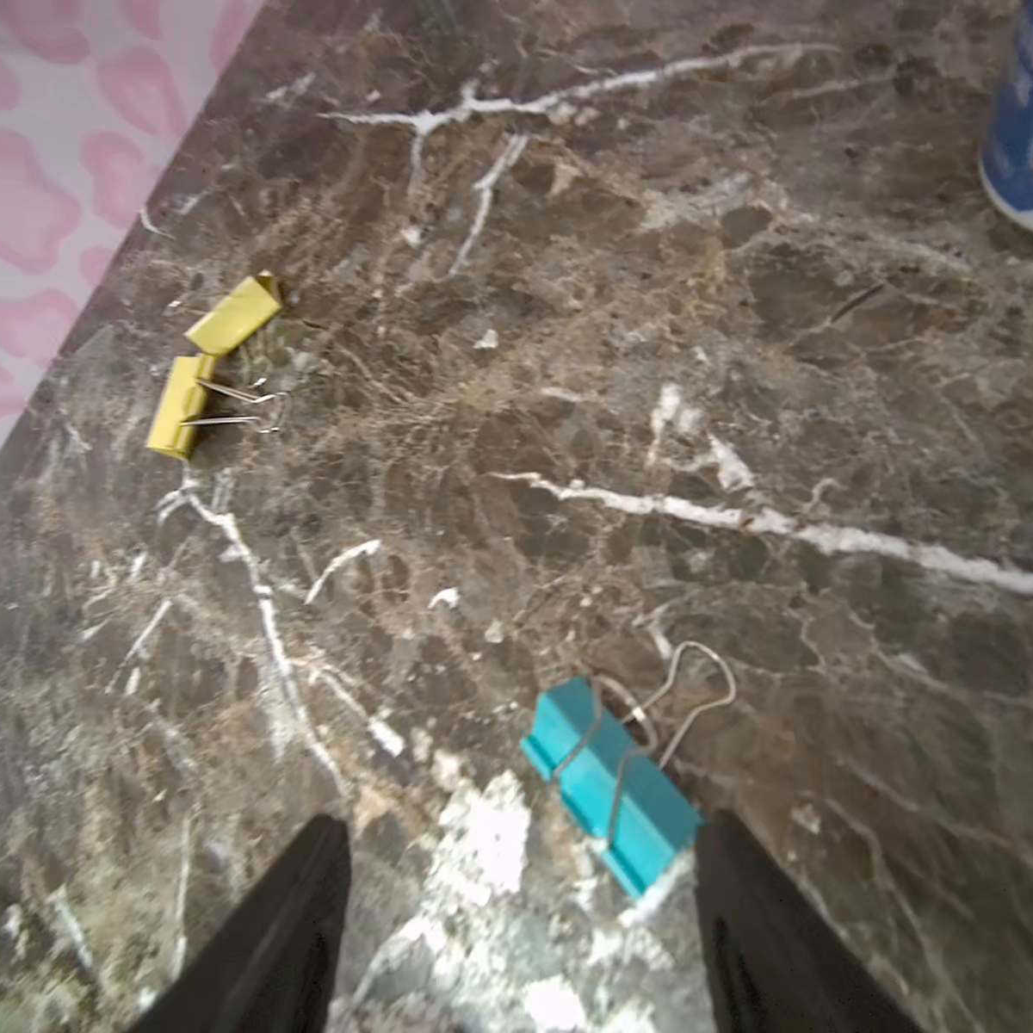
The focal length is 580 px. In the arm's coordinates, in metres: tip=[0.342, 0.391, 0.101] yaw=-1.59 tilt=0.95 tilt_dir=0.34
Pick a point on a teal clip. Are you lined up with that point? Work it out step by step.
Teal clip: pixel (624, 801)
Spot straight below the gripper: (635, 824)
Gap right in the picture ≈ -0.003 m
Gap up in the picture ≈ 0.005 m
Picture right, in the arm's axes = (cos(yaw), sin(yaw)) = (cos(-1.59), sin(-1.59)) = (-0.019, -1.000)
Picture up, in the arm's axes = (-sin(yaw), cos(yaw)) = (1.000, -0.019)
Move = gap right * picture right + gap up * picture up = -0.003 * (-0.019, -1.000) + 0.005 * (1.000, -0.019) = (0.005, 0.003) m
New position = tip + move = (0.342, 0.391) + (0.005, 0.003) = (0.347, 0.394) m
Distance to move = sqrt(0.005^2 + 0.003^2) = 0.006 m
Lined up (within 0.02 m)? 0.006 < 0.02, so yes
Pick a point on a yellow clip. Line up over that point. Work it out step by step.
Yellow clip: pixel (251, 303)
Spot straight below the gripper: (635, 824)
Gap right in the picture ≈ -0.188 m
Gap up in the picture ≈ 0.230 m
Picture right, in the arm's axes = (cos(yaw), sin(yaw)) = (cos(-1.59), sin(-1.59)) = (-0.019, -1.000)
Picture up, in the arm's axes = (-sin(yaw), cos(yaw)) = (1.000, -0.019)
Move = gap right * picture right + gap up * picture up = -0.188 * (-0.019, -1.000) + 0.230 * (1.000, -0.019) = (0.234, 0.184) m
New position = tip + move = (0.342, 0.391) + (0.234, 0.184) = (0.576, 0.575) m
Distance to move = sqrt(0.234^2 + 0.184^2) = 0.298 m
Lined up already (within 0.02 m)? 0.298 >= 0.02, so no
